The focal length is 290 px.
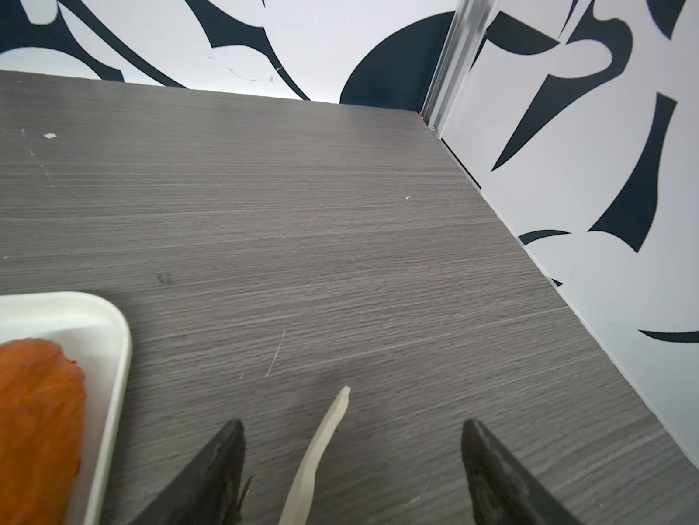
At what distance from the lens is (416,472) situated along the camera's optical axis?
145mm

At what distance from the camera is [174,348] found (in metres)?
0.16

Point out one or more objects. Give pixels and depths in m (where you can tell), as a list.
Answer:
- pale thin strip (318, 453)
- orange-brown loaf (15, 418): 0.104 m

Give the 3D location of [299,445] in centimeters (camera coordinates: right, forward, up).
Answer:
(-2.4, 14.3, -8.4)

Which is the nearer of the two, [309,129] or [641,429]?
[641,429]

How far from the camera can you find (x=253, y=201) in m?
0.25

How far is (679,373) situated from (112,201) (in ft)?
1.51

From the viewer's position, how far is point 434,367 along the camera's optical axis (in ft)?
0.60

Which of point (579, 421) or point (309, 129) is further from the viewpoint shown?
point (309, 129)

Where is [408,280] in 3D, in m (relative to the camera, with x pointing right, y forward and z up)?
(0.046, 0.227, -0.013)

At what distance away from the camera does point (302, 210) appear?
9.95 inches

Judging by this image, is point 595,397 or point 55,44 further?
point 55,44

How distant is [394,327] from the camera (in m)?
0.20

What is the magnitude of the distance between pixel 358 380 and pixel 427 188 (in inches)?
8.48

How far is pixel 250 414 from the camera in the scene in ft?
0.48

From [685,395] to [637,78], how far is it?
247 millimetres

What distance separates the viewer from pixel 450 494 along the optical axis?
0.14 m

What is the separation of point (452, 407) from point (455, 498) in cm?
4.1
